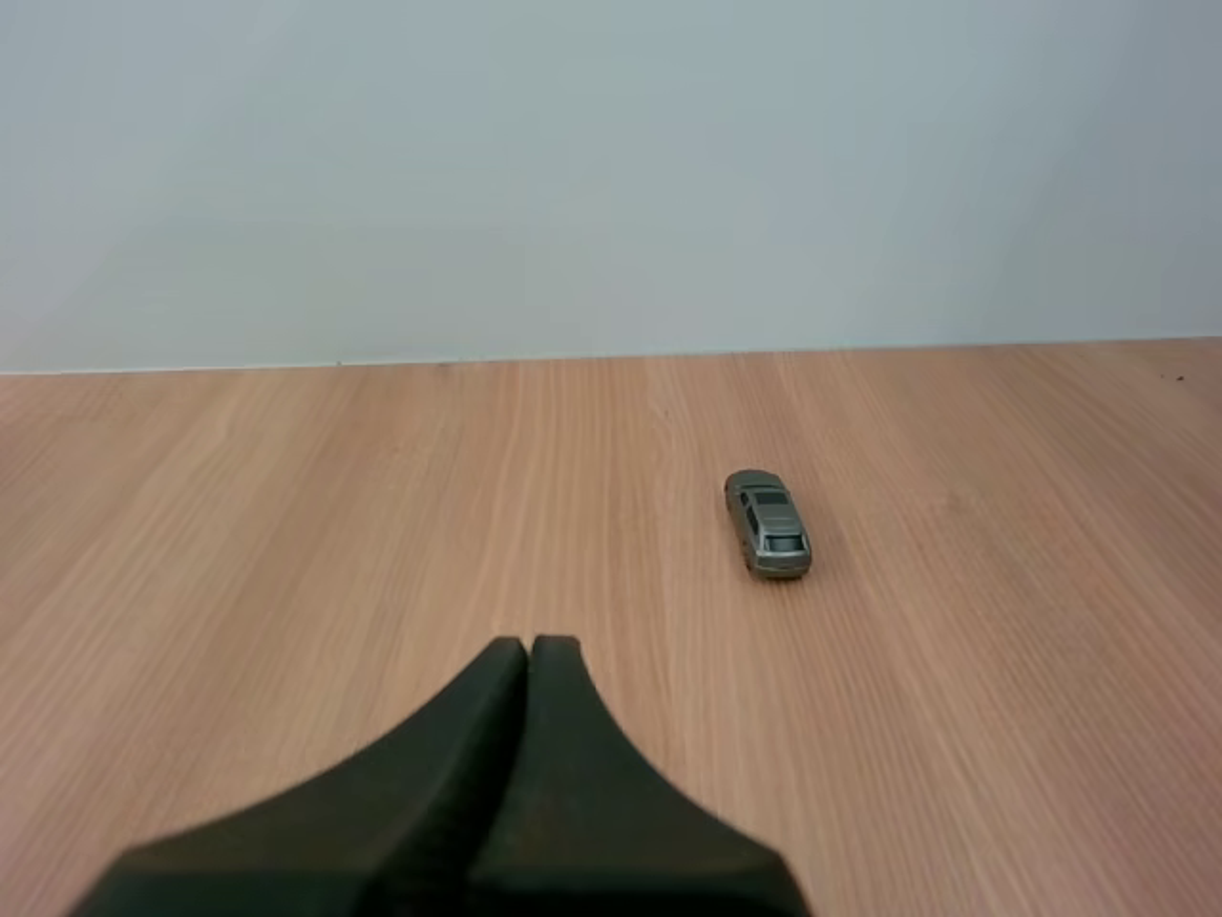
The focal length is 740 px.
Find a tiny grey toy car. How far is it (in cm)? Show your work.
Position in the image: (760, 507)
Opposite edges: (738, 534), (796, 514)
Size in the image = √((796 - 738)² + (534 - 514)²) = 61 px
Real size ≈ 2.6 cm
Distance from the camera = focal length · real size / size in the image = 740 · 2.6 / 61 = 31.5 cm
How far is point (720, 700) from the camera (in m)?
0.265
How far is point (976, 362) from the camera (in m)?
0.468
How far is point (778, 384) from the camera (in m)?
0.451
